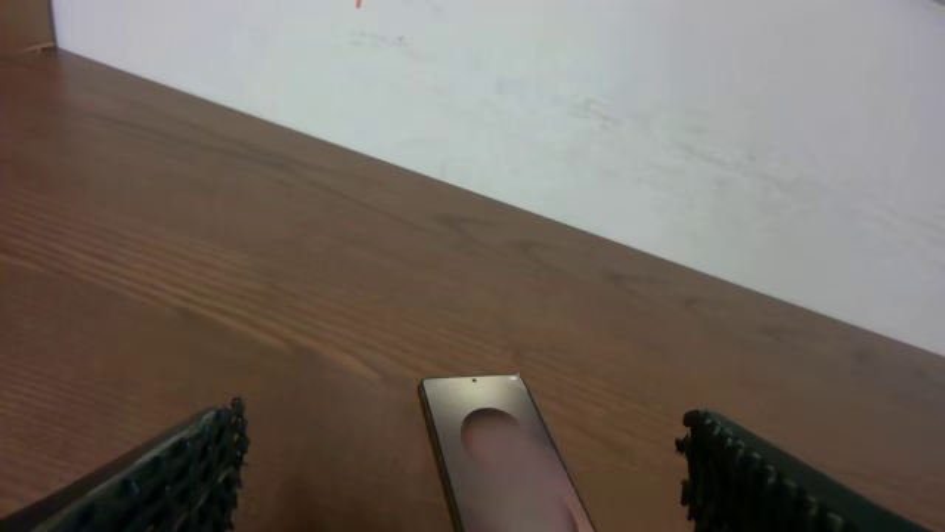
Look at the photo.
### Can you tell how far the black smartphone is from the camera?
27.5 cm from the camera.

